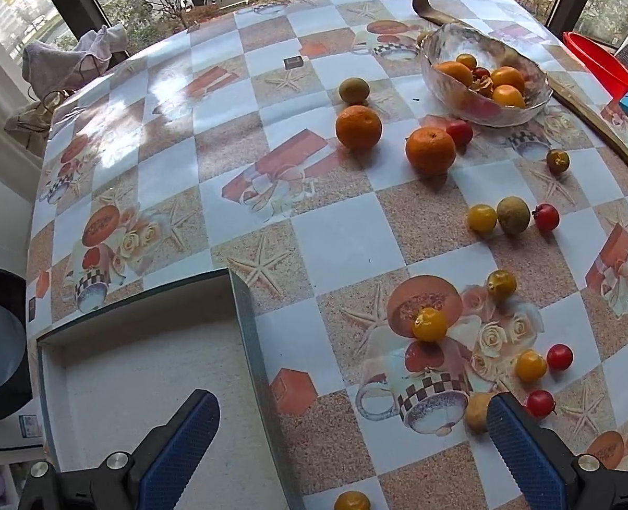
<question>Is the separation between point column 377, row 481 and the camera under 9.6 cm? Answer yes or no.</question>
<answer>no</answer>
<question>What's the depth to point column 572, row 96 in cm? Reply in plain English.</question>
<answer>The camera is 25.2 cm from point column 572, row 96.</answer>
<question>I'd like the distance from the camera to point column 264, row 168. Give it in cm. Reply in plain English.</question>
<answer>Around 26.1 cm.</answer>
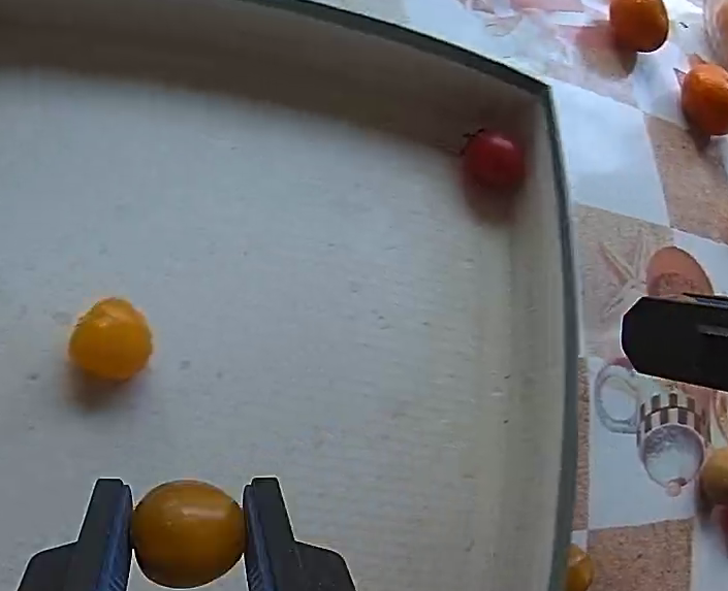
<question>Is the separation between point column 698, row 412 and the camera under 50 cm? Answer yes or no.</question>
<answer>yes</answer>
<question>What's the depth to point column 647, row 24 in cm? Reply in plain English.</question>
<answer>The camera is 29.0 cm from point column 647, row 24.</answer>
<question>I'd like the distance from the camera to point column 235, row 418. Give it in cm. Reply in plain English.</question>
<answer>Around 17.5 cm.</answer>
